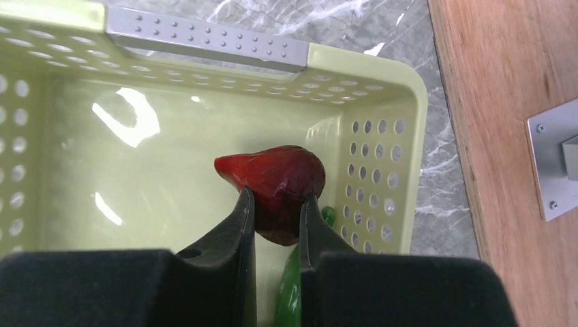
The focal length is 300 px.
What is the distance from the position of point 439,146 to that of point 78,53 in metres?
0.255

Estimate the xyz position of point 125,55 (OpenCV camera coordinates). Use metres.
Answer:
(-0.077, -0.049, 0.133)

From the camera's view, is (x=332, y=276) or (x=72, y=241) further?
(x=72, y=241)

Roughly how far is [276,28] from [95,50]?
11.8 centimetres

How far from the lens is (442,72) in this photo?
24.4cm

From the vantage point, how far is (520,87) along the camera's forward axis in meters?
0.254

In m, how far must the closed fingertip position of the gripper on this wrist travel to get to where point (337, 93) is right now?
0.073

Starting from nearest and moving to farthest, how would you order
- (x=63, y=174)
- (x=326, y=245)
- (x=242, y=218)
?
(x=326, y=245), (x=242, y=218), (x=63, y=174)

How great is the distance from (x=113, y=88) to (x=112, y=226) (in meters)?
0.087

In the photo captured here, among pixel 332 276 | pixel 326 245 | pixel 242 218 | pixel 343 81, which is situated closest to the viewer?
pixel 332 276

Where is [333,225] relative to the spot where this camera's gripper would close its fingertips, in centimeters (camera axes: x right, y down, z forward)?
(3.6, 3.0, 7.7)

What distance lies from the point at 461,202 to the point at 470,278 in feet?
0.879

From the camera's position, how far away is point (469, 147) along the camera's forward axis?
24.6 centimetres

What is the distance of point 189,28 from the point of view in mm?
116

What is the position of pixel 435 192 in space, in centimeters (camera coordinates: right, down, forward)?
(12.2, 2.6, 25.5)

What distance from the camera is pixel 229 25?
199 mm

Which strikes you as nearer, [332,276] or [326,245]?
[332,276]

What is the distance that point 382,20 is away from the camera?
228 millimetres

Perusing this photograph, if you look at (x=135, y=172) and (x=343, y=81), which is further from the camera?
(x=135, y=172)

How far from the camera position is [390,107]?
168 mm

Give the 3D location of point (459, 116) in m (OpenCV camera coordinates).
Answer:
(0.137, -0.038, 0.244)

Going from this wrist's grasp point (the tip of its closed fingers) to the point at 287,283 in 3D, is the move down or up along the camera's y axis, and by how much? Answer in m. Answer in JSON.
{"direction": "down", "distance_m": 0.066}

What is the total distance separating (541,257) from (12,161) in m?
0.410

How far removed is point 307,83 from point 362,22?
0.101m

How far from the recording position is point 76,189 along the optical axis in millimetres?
182

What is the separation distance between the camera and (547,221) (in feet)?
0.910

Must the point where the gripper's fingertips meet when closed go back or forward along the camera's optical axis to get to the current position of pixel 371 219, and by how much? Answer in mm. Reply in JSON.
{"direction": "forward", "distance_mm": 34}
